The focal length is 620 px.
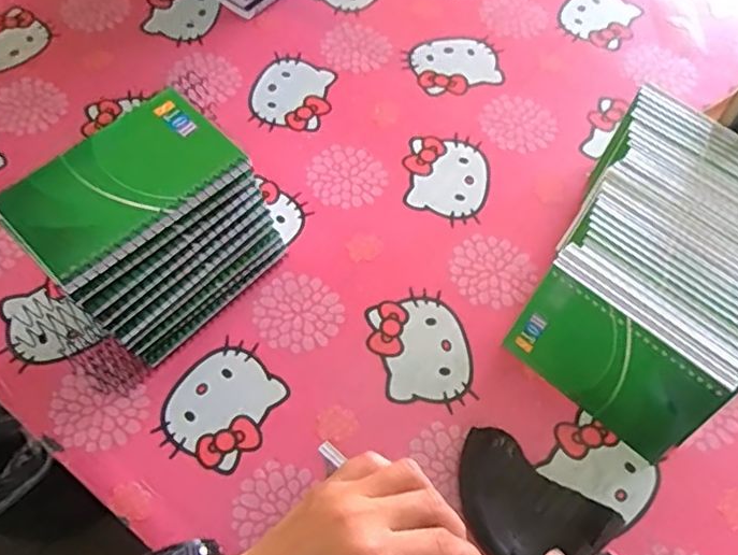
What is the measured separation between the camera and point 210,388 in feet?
1.43

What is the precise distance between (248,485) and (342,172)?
26.4cm

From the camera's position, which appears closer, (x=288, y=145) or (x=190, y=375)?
(x=190, y=375)

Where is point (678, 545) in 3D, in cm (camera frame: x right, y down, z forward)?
(19.8, 17.2, 37.9)

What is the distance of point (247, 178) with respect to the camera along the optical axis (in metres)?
0.40

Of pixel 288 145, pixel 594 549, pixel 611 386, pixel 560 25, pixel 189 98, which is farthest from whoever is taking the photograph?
pixel 560 25

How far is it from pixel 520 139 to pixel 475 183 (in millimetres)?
64

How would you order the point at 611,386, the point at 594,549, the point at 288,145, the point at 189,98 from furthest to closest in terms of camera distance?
the point at 288,145 → the point at 189,98 → the point at 611,386 → the point at 594,549

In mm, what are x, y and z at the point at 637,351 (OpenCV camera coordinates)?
(170, 47, 383)

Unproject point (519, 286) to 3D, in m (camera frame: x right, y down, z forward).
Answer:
(0.116, 0.008, 0.474)

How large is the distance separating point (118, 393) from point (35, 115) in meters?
0.28

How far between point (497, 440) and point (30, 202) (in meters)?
0.32

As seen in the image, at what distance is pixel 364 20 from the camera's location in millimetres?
627

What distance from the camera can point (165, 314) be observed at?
419 millimetres

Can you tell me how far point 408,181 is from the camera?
20.70 inches

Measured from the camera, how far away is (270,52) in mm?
606

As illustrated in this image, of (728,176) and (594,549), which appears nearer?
(594,549)

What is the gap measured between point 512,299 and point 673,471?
0.16m

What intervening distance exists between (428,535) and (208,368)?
0.22m

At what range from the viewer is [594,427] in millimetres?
417

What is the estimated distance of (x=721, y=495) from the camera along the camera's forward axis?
39.4 centimetres

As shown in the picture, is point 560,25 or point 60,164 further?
point 560,25

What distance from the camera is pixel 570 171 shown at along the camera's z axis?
530 millimetres
